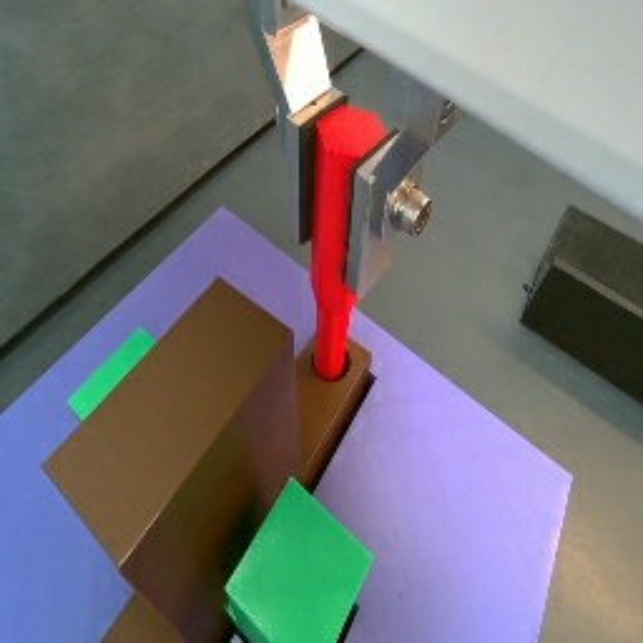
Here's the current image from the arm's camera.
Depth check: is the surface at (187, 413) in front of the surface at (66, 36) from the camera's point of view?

yes

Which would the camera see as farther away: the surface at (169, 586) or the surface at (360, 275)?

Depth comparison of the surface at (169, 586) and the surface at (360, 275): the farther is the surface at (360, 275).

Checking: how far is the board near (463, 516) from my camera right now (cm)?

The z-distance from the camera to the board near (463, 516) is 17.3 cm.

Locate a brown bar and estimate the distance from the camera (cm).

(189, 465), 8.9 cm

